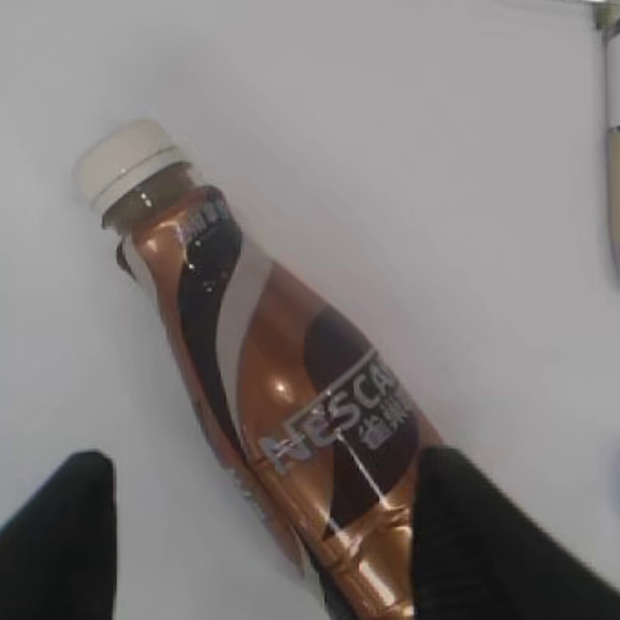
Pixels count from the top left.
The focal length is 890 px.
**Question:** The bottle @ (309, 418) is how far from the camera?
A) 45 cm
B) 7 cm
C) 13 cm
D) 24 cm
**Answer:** D

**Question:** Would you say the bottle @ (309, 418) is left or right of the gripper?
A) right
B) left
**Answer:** A

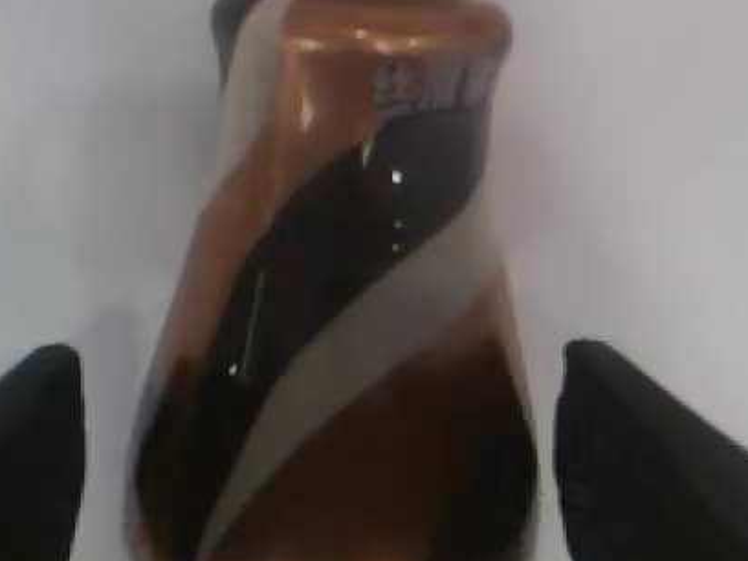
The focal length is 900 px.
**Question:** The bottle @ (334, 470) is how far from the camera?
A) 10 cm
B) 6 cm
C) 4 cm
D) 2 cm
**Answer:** A

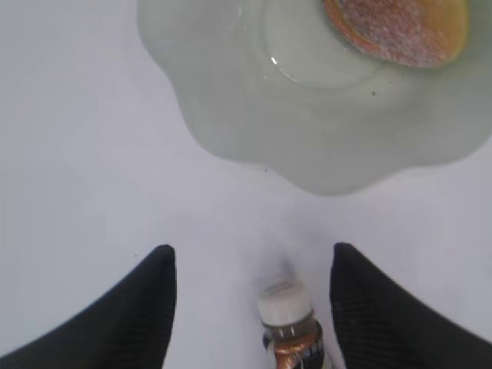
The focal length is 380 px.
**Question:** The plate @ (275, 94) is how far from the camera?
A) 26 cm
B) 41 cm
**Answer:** A

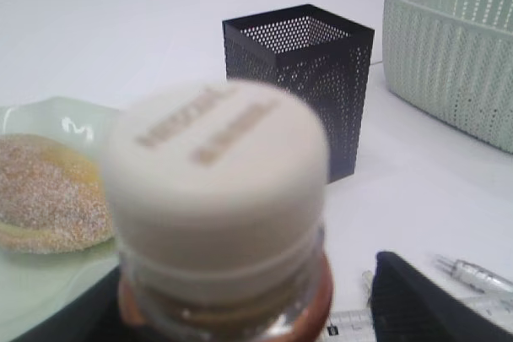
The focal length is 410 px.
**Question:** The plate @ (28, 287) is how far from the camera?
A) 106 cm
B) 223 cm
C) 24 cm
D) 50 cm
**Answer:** C

